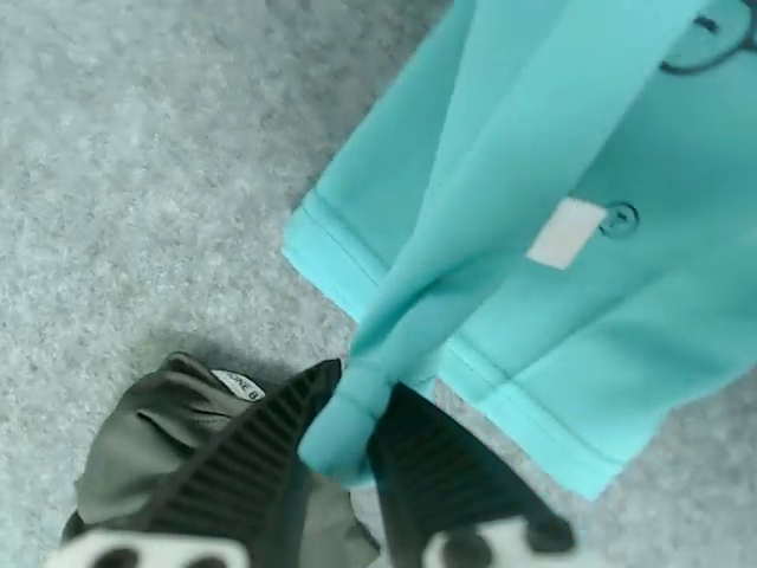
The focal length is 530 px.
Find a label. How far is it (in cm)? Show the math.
Position in the image: (574, 221)
Endpoints: (544, 264), (587, 202)
Apparent size = sqrt((587 - 544)**2 + (264 - 202)**2) = 75 px
Real size ~ 2.3 cm
Depth = focal length * real size / apparent size = 530 * 2.3 / 75 = 16.3 cm
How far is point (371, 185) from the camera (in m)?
0.187
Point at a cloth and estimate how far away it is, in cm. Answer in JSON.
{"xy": [451, 298], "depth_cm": 11.9}
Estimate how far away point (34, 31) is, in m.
0.204
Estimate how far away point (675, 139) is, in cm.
15.2
